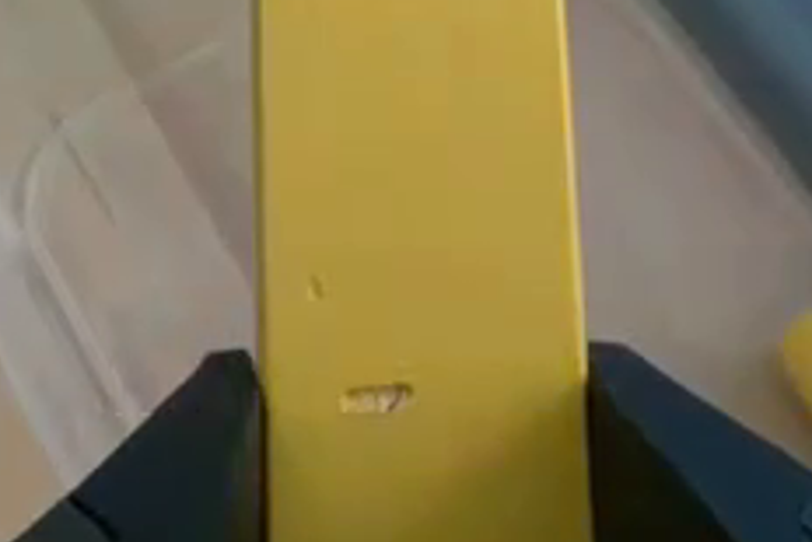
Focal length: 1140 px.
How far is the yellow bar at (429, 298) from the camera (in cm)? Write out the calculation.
True size ≈ 2.8 cm
Edges: (262, 303), (580, 294)
Apparent size = sqrt((580 - 262)^2 + (303 - 294)^2) = 318 px
Depth = focal length * true size / apparent size = 1140 * 2.8 / 318 = 10.0 cm
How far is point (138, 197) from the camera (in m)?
0.206
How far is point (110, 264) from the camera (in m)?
0.201
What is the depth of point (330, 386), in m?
0.098
